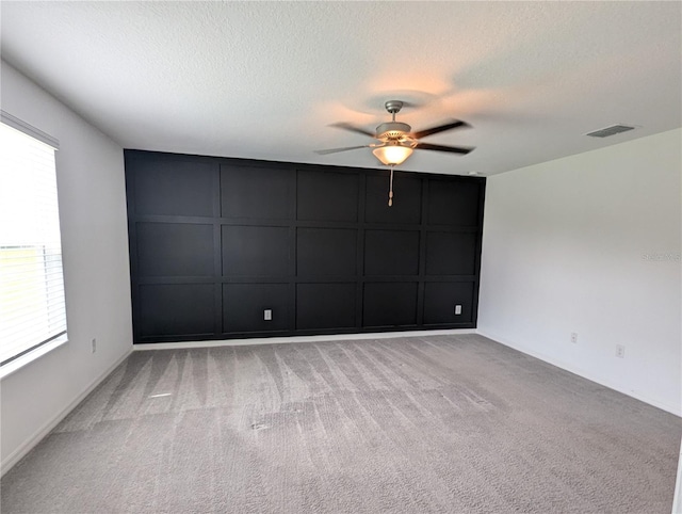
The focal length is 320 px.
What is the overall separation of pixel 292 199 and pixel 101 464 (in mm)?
3231

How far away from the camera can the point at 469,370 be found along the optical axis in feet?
11.6

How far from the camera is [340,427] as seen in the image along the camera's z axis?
7.87 feet

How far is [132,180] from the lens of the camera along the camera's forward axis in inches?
150

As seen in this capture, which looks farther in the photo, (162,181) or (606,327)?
(162,181)

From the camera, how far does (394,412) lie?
2627mm

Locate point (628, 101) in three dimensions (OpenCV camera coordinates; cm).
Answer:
(196, -106, 217)

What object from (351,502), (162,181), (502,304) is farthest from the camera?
(502,304)

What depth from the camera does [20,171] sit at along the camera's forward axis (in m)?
2.01

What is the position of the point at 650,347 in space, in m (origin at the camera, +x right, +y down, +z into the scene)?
(2.82, 0.82, 2.89)

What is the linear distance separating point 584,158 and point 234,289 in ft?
14.4

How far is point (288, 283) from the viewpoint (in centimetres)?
437

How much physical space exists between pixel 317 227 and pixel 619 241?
3367 mm

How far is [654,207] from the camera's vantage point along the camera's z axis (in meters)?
2.87

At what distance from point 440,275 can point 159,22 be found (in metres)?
4.41

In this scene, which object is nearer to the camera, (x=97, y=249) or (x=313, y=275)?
(x=97, y=249)

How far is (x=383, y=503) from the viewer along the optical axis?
1.70 m

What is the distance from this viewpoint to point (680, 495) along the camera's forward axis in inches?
38.1

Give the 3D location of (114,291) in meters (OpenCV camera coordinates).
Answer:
(-2.44, 0.37, 3.41)

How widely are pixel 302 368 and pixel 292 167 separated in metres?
2.55

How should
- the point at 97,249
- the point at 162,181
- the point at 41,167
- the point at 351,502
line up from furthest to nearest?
the point at 162,181, the point at 97,249, the point at 41,167, the point at 351,502

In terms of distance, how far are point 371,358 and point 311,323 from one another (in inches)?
41.7

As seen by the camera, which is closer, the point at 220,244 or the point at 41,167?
the point at 41,167
